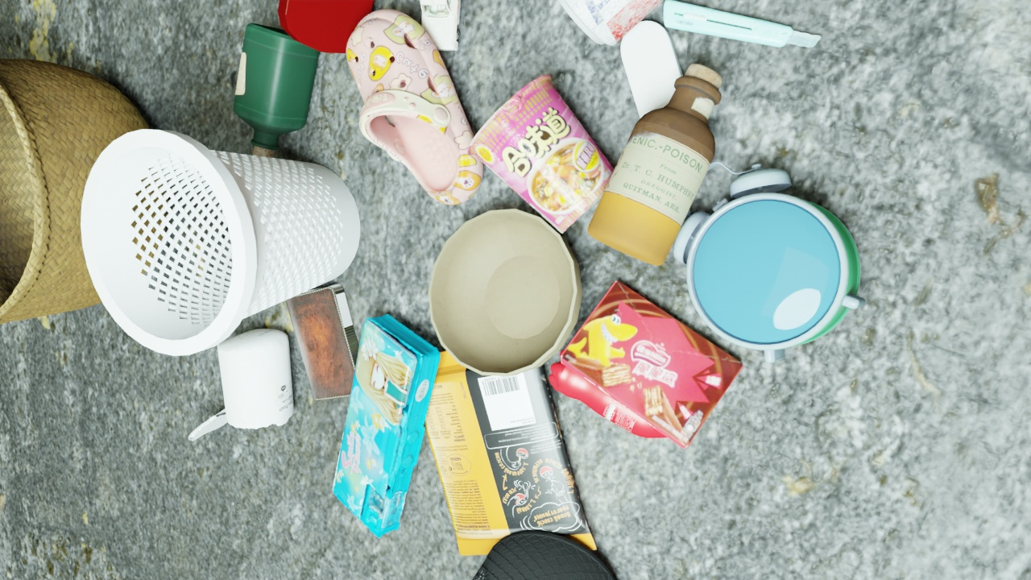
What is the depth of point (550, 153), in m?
0.593
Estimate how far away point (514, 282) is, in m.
0.661
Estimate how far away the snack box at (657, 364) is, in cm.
64.9
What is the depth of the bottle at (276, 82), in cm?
76.4
